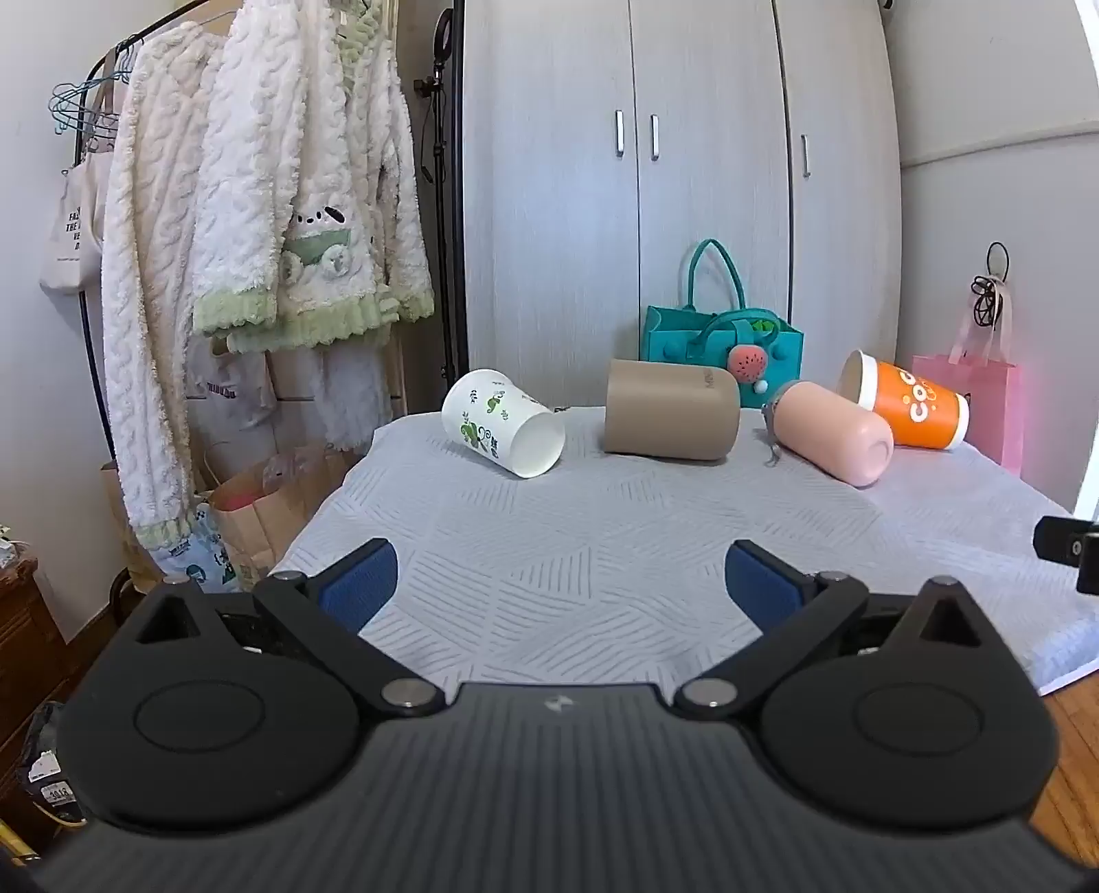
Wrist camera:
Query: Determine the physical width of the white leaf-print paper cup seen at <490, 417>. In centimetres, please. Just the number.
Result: 5.6
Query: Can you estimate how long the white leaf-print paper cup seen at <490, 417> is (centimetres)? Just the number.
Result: 10.0
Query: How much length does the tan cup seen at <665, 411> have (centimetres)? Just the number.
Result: 10.2
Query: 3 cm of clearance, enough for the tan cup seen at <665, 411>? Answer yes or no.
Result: no
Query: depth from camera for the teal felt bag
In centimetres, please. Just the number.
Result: 83.1
